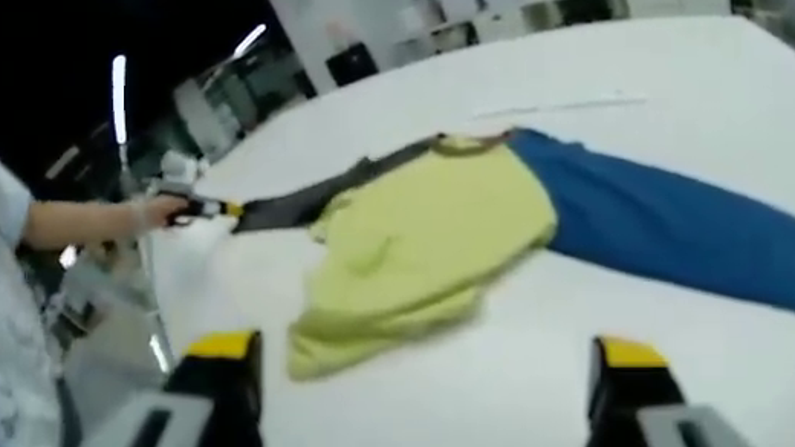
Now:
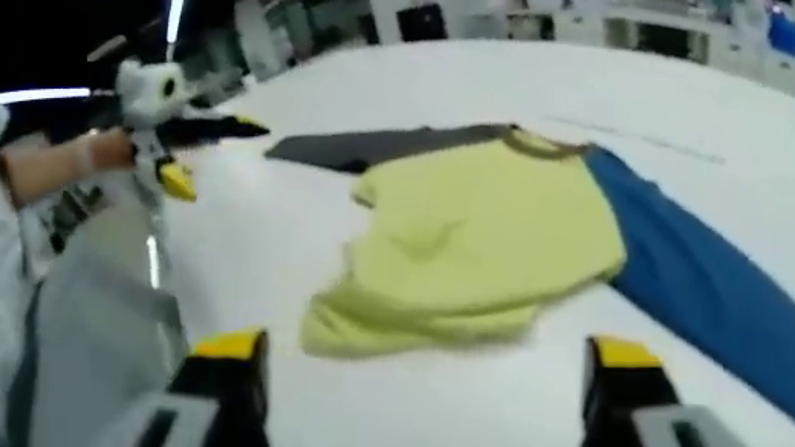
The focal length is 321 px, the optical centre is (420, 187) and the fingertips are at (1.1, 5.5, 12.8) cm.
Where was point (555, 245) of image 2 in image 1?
[488, 228]
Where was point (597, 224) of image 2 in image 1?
[526, 198]
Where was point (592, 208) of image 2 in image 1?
[520, 186]
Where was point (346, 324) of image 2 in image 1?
[318, 346]
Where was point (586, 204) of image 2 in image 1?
[514, 183]
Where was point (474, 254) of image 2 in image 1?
[415, 257]
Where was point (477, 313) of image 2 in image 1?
[422, 305]
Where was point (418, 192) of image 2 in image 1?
[361, 219]
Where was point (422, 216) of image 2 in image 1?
[368, 238]
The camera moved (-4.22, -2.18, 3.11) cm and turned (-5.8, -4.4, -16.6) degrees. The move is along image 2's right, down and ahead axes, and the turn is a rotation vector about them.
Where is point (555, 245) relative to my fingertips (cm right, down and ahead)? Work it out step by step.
In image 1: (488, 228)
Lens distortion: too large to triangulate
Depth ≈ 25.9 cm
Right of the camera ≈ 11.8 cm
Down from the camera ≈ 5.0 cm
Offset = (right, down, depth) − fingertips = (11.8, 5.0, 25.9) − (1.1, 5.5, 12.8) = (10.7, -0.5, 13.1) cm
If I closed now, would that point be between the fingertips? no
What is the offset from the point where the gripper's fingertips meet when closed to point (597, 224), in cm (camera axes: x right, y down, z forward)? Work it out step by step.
In image 1: (526, 198)
Lens distortion: too large to triangulate
Depth ≈ 26.7 cm
Right of the camera ≈ 16.5 cm
Down from the camera ≈ 3.4 cm
Offset = (right, down, depth) − fingertips = (16.5, 3.4, 26.7) − (1.1, 5.5, 12.8) = (15.4, -2.1, 13.9) cm
If I closed now, would that point be between the fingertips? no
